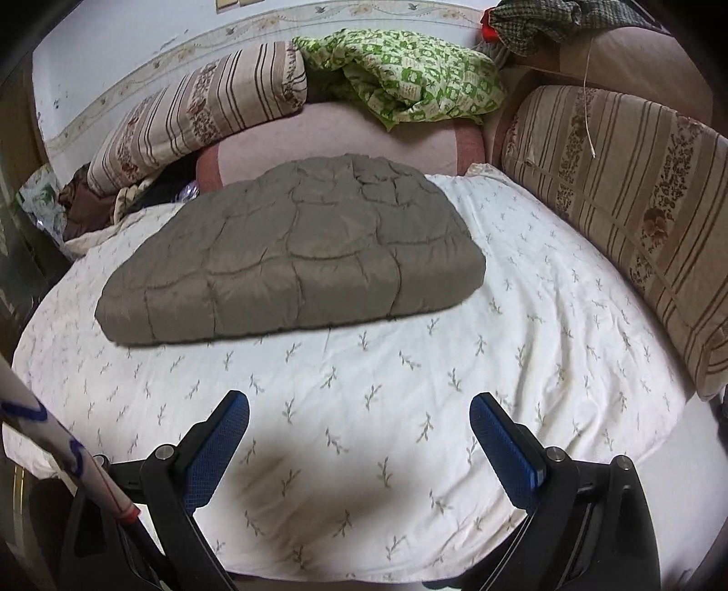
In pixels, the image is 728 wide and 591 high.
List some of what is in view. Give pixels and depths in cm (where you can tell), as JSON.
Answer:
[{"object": "white sheet", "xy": [410, 363], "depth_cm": 27.2}, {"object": "striped quilt", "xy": [195, 109], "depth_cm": 47.5}, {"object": "striped cushion", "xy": [628, 196]}, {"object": "pink blanket", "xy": [327, 132], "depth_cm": 58.5}]

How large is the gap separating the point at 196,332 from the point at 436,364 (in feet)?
0.875

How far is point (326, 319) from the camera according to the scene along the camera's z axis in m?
0.291

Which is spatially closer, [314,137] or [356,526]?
[356,526]

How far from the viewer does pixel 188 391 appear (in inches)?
10.32

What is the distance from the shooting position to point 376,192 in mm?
352

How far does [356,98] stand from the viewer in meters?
0.583

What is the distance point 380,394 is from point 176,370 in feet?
0.804

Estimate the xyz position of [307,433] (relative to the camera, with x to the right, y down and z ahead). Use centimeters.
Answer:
(-4.6, 10.4, 22.7)

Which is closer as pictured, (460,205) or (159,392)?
(159,392)

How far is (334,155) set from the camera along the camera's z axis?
60.9 cm

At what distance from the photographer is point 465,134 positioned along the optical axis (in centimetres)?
59.8

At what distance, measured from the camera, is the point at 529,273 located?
1.116 feet

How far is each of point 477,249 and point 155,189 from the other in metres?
0.897

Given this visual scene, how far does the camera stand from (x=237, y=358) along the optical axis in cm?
29.4

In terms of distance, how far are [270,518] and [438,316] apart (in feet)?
0.882

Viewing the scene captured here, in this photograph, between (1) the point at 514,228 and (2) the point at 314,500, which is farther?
(1) the point at 514,228

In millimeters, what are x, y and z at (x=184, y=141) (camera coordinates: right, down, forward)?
(-469, -461, 529)
